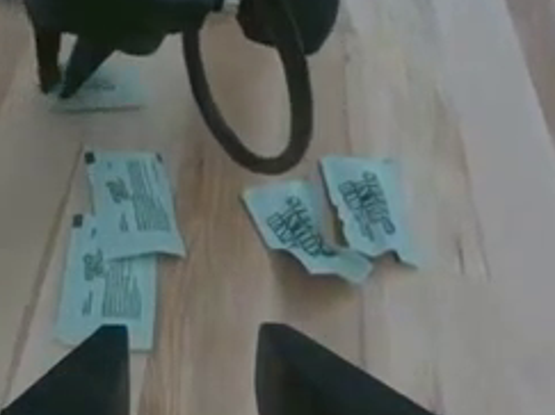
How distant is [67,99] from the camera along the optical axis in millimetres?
343

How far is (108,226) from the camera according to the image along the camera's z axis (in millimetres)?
294

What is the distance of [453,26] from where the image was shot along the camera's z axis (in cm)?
44.9

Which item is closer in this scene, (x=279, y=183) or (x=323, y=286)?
(x=323, y=286)

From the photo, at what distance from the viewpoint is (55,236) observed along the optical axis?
28.8cm

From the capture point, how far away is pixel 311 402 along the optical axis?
84mm

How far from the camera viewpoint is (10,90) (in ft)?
1.126

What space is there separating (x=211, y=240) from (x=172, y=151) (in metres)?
0.055

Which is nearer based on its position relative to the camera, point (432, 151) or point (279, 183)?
point (279, 183)

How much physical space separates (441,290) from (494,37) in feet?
0.646

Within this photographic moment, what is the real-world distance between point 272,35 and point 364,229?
0.089 m

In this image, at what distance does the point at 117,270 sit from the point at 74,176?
0.056 metres

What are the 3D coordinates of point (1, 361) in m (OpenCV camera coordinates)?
(-0.096, 0.054, 0.245)

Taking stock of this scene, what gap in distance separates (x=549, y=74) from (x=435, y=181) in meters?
0.121

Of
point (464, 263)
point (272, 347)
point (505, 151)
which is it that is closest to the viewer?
point (272, 347)

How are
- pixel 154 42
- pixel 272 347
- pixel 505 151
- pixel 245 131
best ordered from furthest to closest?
pixel 505 151 > pixel 245 131 > pixel 154 42 > pixel 272 347

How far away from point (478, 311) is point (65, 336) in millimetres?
159

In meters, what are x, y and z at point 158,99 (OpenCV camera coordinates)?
(-0.058, -0.053, 0.359)

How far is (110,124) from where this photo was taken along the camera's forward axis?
1.115 ft

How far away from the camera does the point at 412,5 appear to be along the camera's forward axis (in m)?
0.458

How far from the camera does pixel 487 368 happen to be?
11.30 inches

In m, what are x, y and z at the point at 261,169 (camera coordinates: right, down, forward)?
(-0.008, -0.017, 0.336)

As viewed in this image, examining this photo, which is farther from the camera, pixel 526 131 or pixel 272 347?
pixel 526 131
